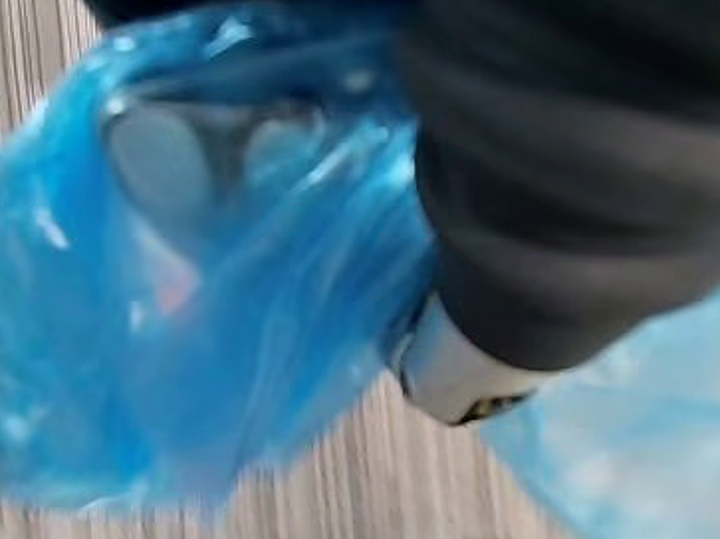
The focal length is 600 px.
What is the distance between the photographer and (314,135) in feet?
0.322

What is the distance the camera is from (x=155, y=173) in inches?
3.88

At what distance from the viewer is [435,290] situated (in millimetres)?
92

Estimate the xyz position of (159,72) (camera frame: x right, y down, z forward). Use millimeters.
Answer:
(-29, -28, 92)

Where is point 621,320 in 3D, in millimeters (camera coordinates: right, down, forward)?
(30, 6, 68)

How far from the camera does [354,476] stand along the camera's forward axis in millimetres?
627

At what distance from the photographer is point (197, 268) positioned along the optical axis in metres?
0.106

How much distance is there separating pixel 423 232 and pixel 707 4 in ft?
0.193

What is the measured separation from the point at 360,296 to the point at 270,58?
1.58 inches

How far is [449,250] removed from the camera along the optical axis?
7.2 cm

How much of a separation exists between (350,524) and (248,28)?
608 millimetres

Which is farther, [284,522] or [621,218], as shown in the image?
[284,522]

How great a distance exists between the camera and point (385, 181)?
0.331ft

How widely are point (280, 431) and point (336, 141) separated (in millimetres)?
61

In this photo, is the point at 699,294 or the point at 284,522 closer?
the point at 699,294

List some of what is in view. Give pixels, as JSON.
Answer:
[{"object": "blue plastic bag", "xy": [175, 294]}]

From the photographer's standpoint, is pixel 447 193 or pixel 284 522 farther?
pixel 284 522

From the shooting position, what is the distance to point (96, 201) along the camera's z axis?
104 mm
